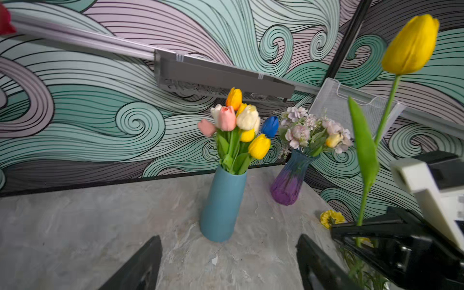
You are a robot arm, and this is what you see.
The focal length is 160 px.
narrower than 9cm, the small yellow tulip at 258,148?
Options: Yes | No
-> Yes
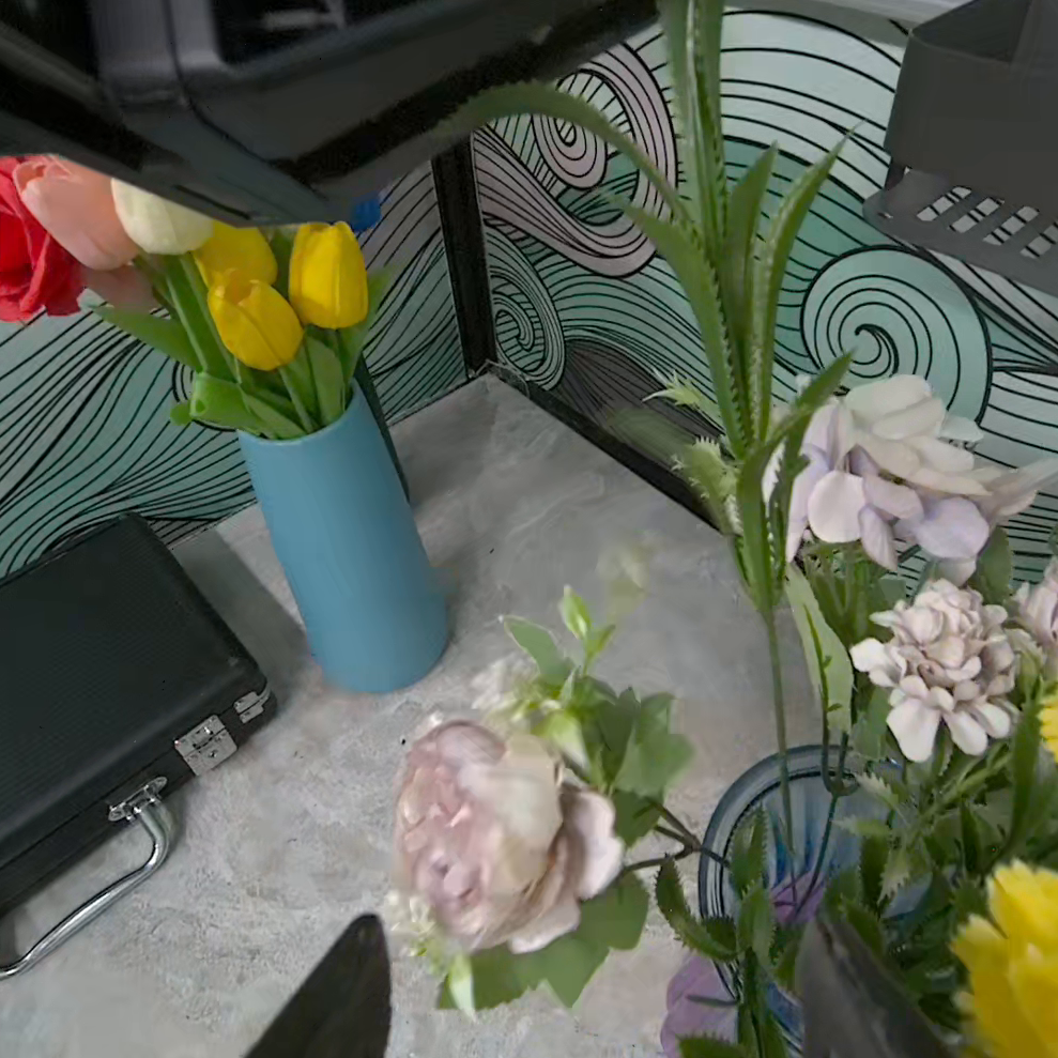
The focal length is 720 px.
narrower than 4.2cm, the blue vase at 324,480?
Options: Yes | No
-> No
